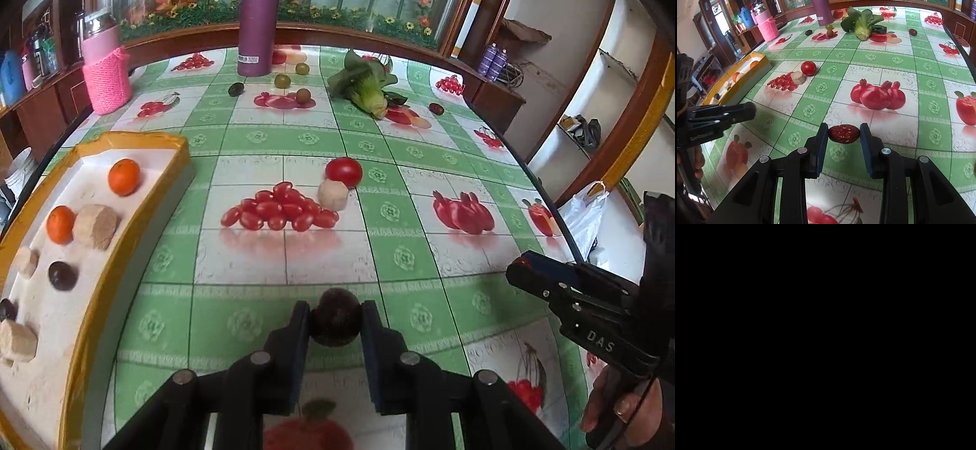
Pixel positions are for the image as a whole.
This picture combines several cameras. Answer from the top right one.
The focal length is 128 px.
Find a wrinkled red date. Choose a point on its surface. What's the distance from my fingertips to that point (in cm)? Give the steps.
Where the fingertips would meet: at (843, 128), depth ~ 12.9 cm
Wrinkled red date: at (844, 134), depth ~ 11.5 cm
Ahead = object depth - fingertip depth = 11.5 - 12.9 = -1.4 cm
Right of the fingertips ~ 0.1 cm
Down from the fingertips ~ 0.1 cm
Distance = sqrt(ahead**2 + right**2 + down**2) = sqrt((-1.4)**2 + 0.1**2 + 0.1**2) = 1.4 cm
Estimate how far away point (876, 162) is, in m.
0.071
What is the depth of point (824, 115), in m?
0.190
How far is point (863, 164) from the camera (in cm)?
13.4
